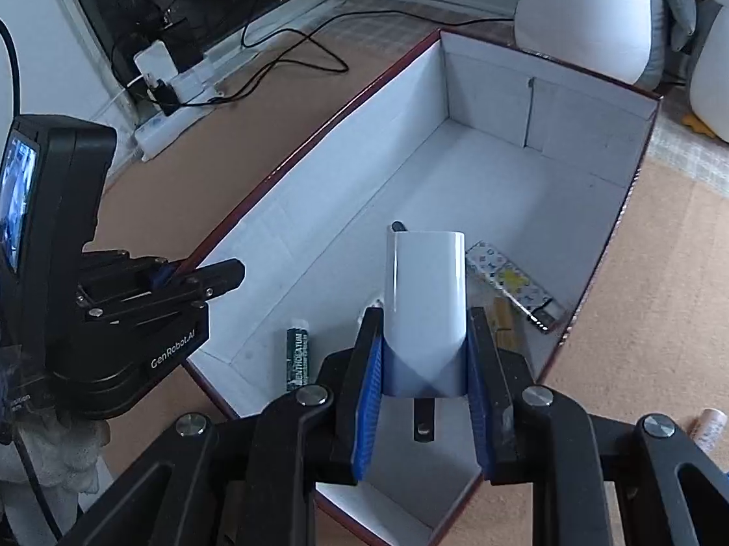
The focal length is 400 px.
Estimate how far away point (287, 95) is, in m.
0.46
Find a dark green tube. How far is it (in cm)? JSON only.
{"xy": [299, 354], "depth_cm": 25.1}
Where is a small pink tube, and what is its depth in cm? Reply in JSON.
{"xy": [708, 428], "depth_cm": 18.4}
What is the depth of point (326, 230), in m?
0.31
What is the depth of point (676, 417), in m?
0.21
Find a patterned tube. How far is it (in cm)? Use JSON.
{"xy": [513, 282], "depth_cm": 27.2}
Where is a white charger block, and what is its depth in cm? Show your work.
Position in the image: (425, 305)
Endpoints: (423, 398), (425, 231)
Span in pixels = sqrt((425 - 423)^2 + (398 - 231)^2) = 167 px
Physical span: about 4.8 cm
Depth = focal length * physical span / span in pixels = 400 * 4.8 / 167 = 11.5 cm
